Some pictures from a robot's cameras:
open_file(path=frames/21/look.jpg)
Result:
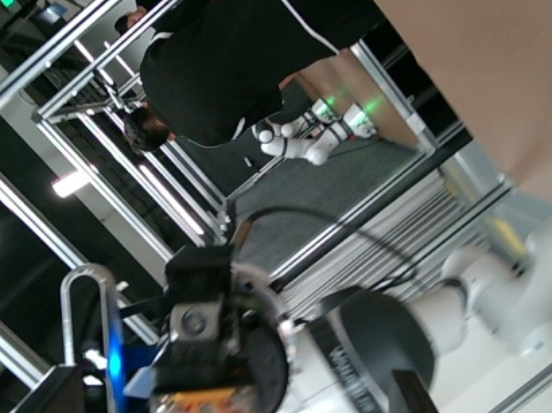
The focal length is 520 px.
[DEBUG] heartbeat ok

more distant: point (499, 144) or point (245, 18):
Point (245, 18)
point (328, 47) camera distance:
6ft
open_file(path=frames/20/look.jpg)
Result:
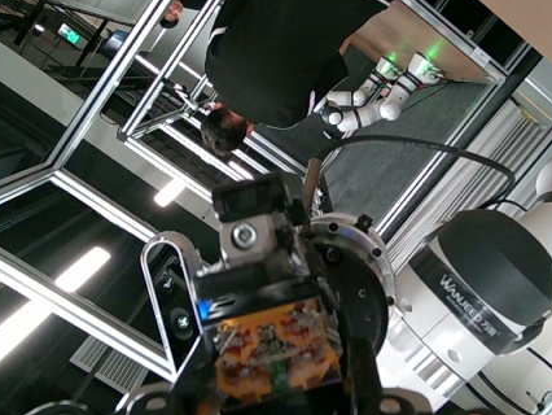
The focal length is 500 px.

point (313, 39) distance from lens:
6ft
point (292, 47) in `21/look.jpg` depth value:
6ft
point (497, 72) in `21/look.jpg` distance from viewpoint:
4ft
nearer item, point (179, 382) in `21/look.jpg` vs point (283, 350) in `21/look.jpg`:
Point (179, 382) in `21/look.jpg`
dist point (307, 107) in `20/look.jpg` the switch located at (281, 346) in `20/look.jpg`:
7ft
